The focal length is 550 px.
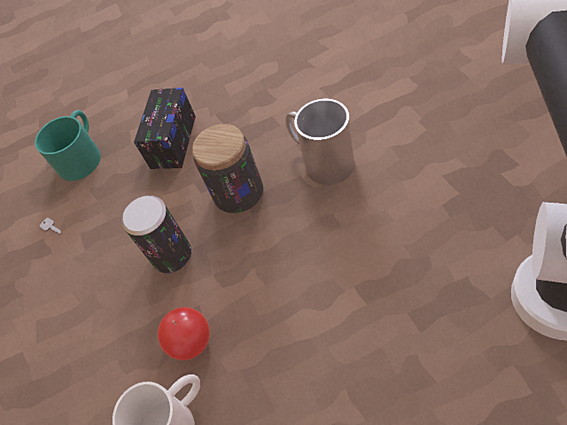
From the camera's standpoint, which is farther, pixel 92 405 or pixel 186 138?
pixel 186 138

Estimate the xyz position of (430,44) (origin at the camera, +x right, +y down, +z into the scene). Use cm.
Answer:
(26.1, -30.0, 100.7)

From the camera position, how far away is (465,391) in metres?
0.674

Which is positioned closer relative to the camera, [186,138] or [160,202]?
[160,202]

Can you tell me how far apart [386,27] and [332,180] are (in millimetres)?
370

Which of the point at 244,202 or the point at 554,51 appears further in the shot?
the point at 244,202

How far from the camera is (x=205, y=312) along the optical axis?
2.596 ft

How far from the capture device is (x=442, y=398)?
673 mm

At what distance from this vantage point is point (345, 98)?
97.3cm

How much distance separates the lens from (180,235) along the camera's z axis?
0.804 m

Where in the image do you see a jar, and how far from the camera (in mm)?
(228, 168), 788 mm

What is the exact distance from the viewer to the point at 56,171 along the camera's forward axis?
3.198 ft

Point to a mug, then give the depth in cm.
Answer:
(75, 154), 94.2 cm

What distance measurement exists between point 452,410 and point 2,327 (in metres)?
0.664

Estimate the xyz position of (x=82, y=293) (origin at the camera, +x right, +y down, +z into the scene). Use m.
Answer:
(-0.314, 0.127, 0.847)

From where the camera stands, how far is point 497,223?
78.9 cm

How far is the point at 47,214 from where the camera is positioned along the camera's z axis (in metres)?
0.952

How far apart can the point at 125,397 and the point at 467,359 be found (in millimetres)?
420

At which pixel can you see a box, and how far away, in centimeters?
(165, 128), 90.8 centimeters

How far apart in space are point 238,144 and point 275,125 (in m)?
0.196
